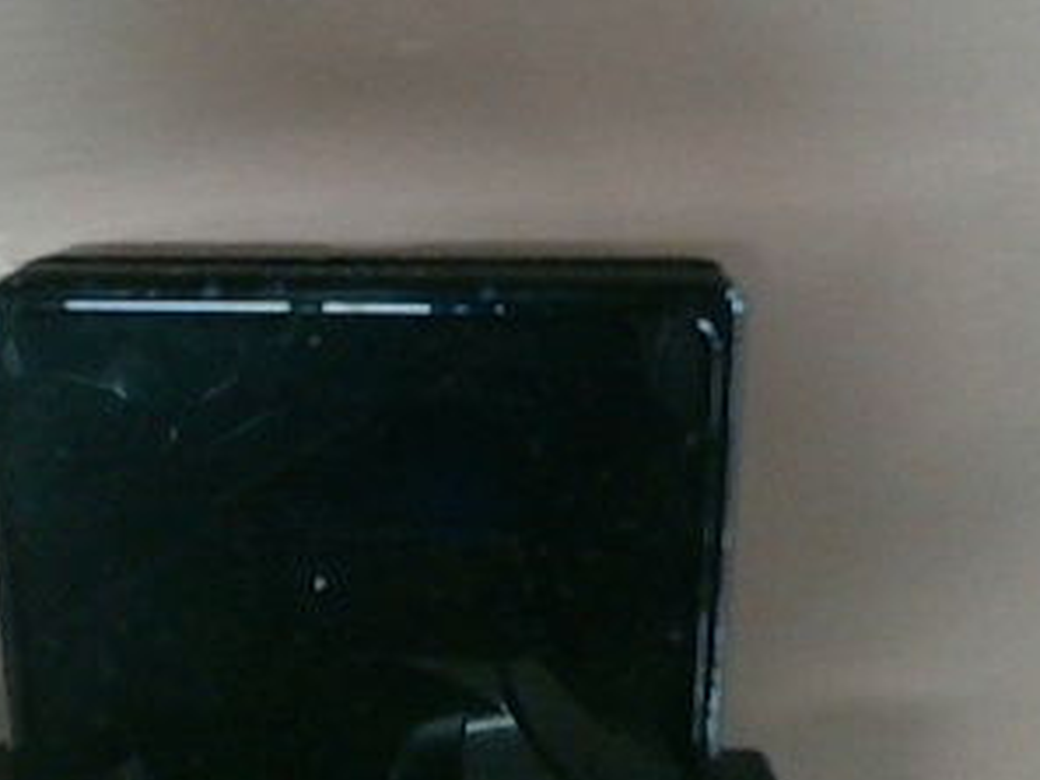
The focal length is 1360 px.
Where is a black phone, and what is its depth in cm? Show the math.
Position in the image: (358, 529)
Edge pixels: (12, 697), (716, 697)
Size in pixels = 716 − 12 = 704 px
True size ≈ 6.9 cm
Distance = focal length × true size / size in pixels = 1360 × 6.9 / 704 = 13.3 cm
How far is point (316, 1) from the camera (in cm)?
12.6
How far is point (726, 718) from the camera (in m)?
0.149
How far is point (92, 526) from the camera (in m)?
0.127
